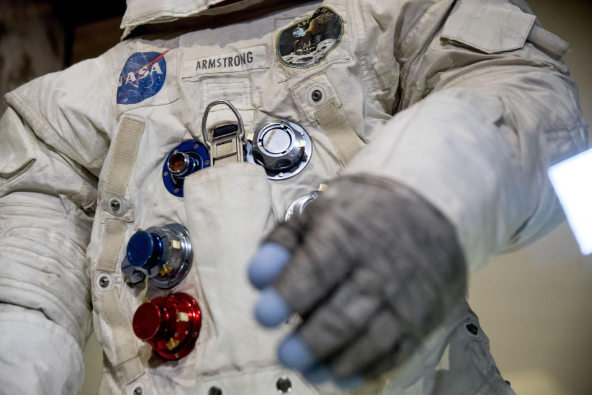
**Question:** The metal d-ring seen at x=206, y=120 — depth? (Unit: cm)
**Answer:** Around 78.9 centimeters

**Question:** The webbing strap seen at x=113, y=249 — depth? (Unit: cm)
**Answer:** Around 81.1 centimeters

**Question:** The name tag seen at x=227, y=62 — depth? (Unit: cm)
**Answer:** Around 82.9 centimeters

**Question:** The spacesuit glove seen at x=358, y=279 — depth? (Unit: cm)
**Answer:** Around 47.5 centimeters

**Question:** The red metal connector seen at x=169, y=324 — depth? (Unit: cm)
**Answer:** Around 70.5 centimeters

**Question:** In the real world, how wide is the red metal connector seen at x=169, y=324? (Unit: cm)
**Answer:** Around 7.5 centimeters

